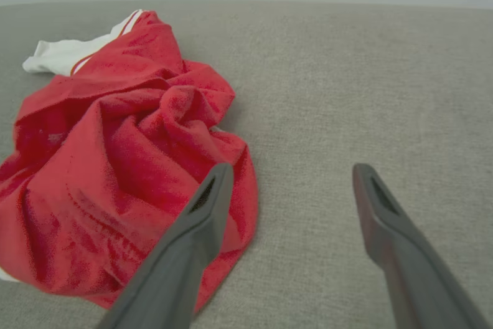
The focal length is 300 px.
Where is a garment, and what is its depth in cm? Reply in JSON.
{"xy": [101, 164], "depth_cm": 14.3}
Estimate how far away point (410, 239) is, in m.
0.073
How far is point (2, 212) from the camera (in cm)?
14.3
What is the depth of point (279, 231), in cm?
19.4
